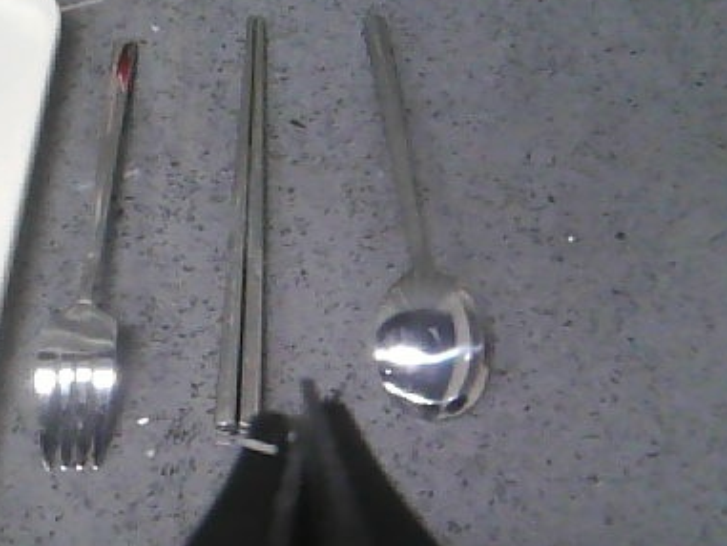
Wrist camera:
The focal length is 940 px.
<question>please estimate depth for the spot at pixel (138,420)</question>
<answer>29.0 centimetres.</answer>
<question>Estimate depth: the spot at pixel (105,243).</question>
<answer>32.5 centimetres.</answer>
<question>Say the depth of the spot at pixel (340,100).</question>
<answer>36.9 centimetres.</answer>
